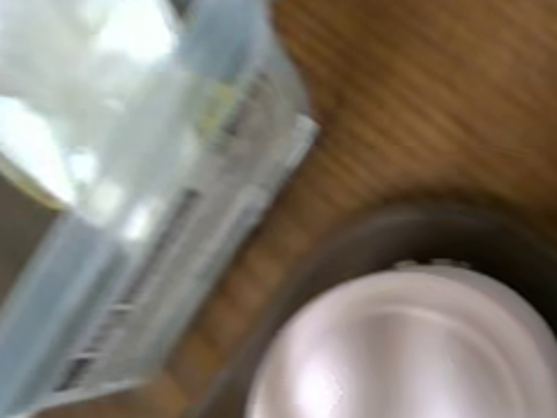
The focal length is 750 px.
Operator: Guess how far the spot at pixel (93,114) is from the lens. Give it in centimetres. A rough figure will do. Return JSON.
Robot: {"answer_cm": 19}
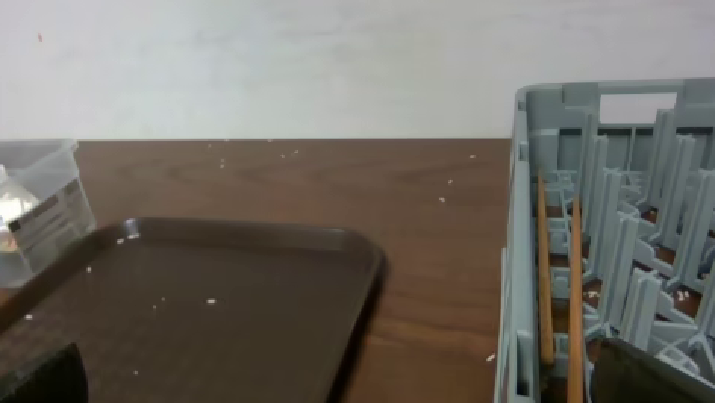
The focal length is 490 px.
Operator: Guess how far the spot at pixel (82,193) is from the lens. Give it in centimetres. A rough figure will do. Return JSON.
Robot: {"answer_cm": 49}
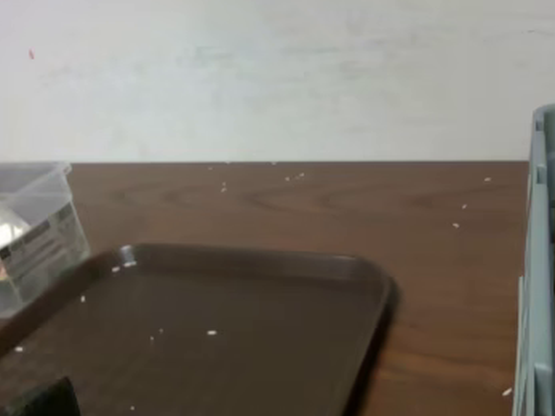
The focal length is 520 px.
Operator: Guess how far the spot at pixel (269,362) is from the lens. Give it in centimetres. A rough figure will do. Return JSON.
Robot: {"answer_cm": 36}
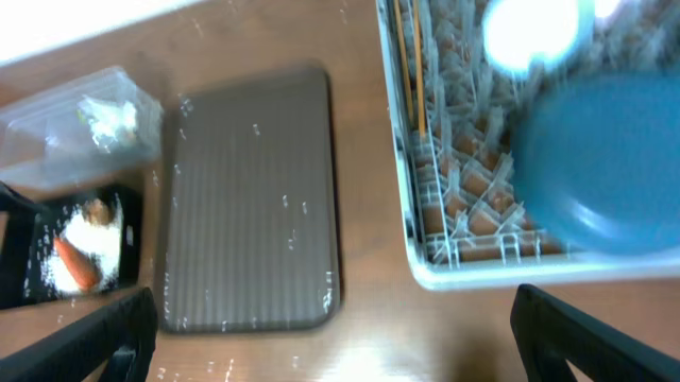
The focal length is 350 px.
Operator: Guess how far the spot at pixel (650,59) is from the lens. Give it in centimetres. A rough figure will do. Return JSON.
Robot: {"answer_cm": 40}
